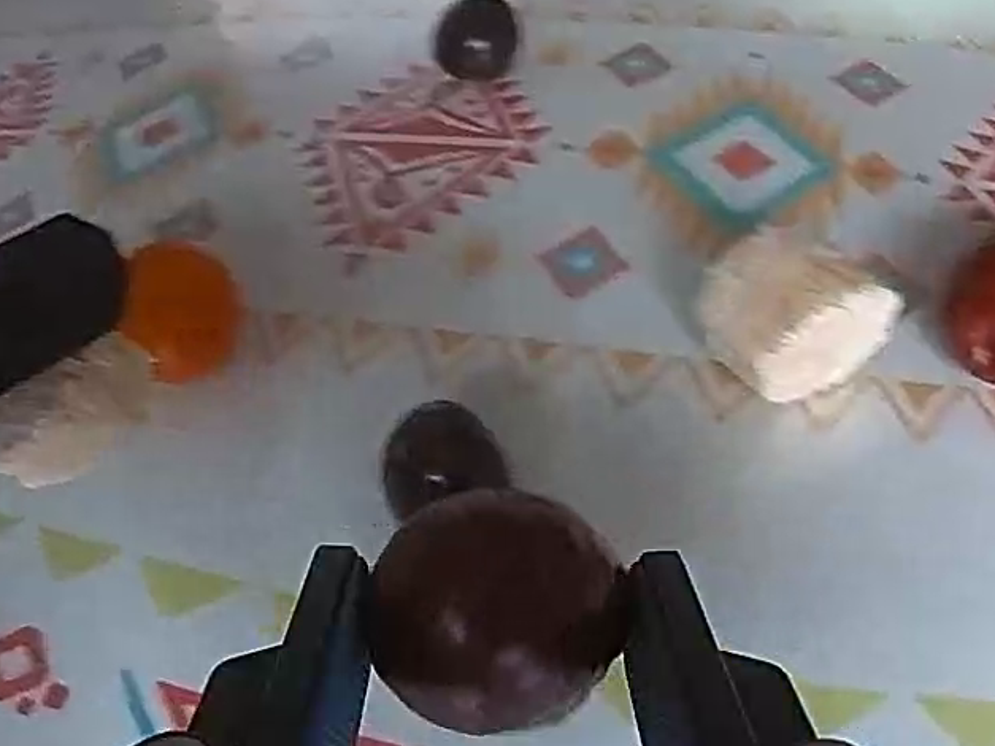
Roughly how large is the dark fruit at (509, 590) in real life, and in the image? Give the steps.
Real size ≈ 3.0 cm
Edge pixels: (418, 712), (568, 512)
Size in pixels = √((568 − 418)² + (712 − 512)²) = 250 px
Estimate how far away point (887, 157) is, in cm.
24.0
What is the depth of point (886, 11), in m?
0.289
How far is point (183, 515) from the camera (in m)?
0.193
